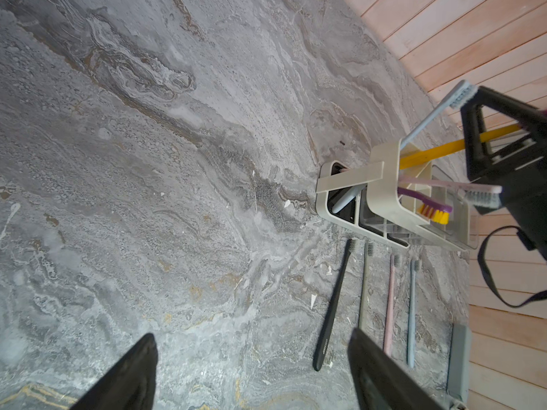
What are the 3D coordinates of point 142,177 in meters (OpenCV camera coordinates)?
(-0.127, -0.024, 0.212)

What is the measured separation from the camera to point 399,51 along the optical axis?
0.532m

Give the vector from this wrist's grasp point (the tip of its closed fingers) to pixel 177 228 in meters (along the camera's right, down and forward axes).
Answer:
(-0.090, -0.029, 0.133)

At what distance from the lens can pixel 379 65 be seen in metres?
0.474

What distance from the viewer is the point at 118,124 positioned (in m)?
0.204

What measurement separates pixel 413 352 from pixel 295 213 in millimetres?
356

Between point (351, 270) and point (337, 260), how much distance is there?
36 millimetres

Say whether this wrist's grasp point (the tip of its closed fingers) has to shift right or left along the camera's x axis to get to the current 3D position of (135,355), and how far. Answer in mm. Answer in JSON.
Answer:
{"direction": "left", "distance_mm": 39}

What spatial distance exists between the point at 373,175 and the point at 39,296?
33.0 centimetres

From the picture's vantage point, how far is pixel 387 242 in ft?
1.368

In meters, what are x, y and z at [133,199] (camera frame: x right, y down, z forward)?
(-0.133, -0.005, 0.206)

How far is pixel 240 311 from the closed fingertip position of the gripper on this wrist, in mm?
179

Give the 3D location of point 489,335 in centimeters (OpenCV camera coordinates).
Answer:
(54.6, 31.0, 63.1)

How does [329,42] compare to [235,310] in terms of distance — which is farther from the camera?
[329,42]

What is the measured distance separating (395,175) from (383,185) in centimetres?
1.5

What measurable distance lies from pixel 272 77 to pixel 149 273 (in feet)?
0.896

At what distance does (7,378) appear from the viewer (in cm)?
14.7

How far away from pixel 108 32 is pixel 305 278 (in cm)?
33.6

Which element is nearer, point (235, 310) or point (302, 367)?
point (235, 310)

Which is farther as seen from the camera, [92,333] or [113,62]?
[113,62]

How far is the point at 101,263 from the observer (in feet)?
0.613

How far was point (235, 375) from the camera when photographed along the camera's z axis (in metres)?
0.248

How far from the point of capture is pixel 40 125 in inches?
6.77

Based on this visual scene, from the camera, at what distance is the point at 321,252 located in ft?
1.117

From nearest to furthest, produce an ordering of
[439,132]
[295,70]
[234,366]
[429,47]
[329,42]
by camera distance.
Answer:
[234,366] < [295,70] < [329,42] < [429,47] < [439,132]

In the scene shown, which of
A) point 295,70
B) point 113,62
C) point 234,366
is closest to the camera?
point 113,62

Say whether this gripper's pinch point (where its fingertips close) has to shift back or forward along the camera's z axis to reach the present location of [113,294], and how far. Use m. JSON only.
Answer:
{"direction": "forward", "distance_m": 0.096}
